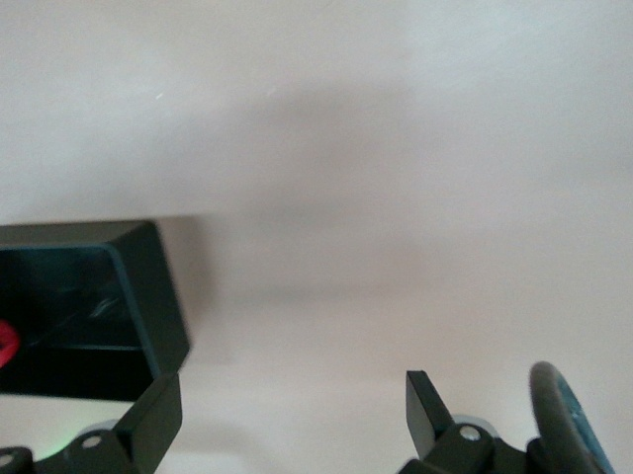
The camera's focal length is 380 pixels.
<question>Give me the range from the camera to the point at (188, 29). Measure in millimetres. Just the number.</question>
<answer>424</answer>
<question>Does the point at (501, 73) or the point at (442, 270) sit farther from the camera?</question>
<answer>point at (442, 270)</answer>
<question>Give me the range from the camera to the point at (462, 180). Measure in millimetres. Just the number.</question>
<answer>435</answer>
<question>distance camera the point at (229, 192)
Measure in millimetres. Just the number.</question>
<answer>496</answer>
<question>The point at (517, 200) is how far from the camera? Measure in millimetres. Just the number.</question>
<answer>434</answer>
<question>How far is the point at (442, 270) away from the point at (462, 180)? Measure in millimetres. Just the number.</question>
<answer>118</answer>
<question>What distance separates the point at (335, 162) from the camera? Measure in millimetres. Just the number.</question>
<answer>455</answer>
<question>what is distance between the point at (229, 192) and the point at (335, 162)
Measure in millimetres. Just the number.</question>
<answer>145</answer>
